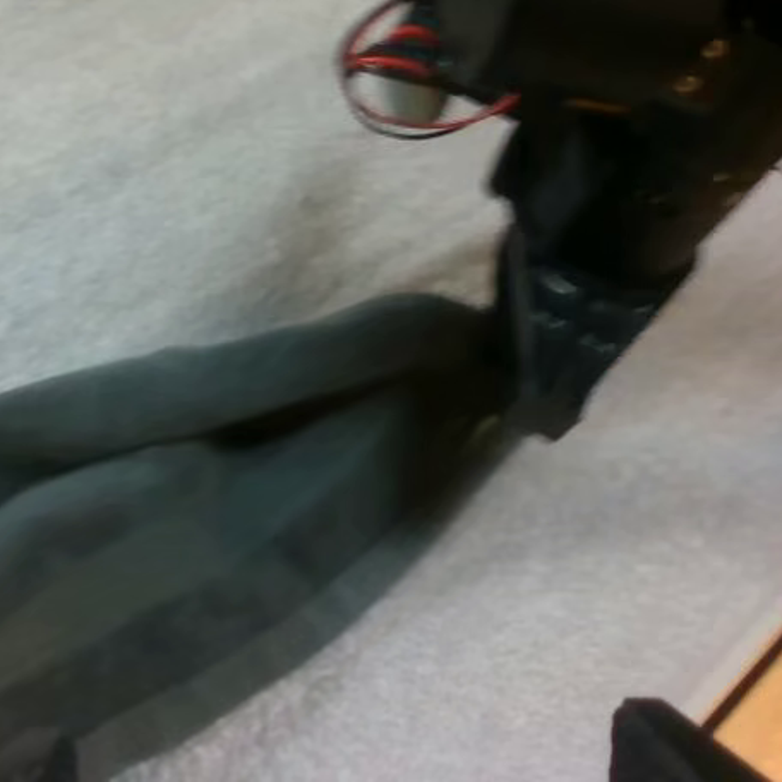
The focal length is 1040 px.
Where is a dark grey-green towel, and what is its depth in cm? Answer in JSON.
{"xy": [86, 559], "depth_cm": 33.0}
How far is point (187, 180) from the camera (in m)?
0.426
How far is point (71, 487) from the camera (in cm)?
33.4
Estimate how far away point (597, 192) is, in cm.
26.1
